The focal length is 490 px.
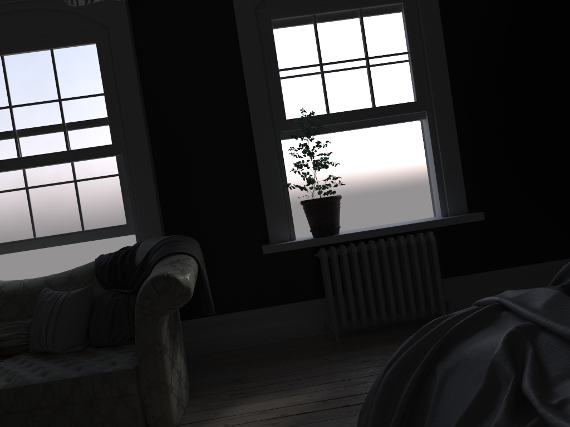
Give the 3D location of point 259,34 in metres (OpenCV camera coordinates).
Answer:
(-0.23, -1.70, 4.43)

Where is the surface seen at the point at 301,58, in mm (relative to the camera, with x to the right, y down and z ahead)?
(154, -1498, 4468)

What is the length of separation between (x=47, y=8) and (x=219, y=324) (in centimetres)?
319

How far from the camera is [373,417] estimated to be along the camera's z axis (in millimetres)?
1957

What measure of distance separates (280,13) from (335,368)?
309 centimetres

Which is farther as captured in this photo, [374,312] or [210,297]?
[374,312]

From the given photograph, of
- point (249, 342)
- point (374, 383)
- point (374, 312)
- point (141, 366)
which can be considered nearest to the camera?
point (374, 383)

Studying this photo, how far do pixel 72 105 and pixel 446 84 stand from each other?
11.0 ft

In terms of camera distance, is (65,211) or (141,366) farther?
(65,211)

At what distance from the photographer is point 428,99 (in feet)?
14.8

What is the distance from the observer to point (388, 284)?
168 inches

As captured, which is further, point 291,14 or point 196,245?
point 291,14

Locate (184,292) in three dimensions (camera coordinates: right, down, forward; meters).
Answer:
(-0.58, 0.40, 2.87)

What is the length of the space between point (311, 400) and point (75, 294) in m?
1.79

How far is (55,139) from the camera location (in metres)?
4.36

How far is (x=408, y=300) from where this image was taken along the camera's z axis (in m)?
4.37

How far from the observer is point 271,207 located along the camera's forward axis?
4426 millimetres

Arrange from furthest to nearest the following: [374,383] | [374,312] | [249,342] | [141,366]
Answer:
[249,342], [374,312], [141,366], [374,383]

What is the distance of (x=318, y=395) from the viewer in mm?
3137

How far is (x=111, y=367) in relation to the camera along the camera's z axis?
9.64ft

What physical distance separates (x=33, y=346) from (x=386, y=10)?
4.03 metres

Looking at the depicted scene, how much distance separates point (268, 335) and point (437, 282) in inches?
62.5

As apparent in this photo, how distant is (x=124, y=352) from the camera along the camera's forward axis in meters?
3.23
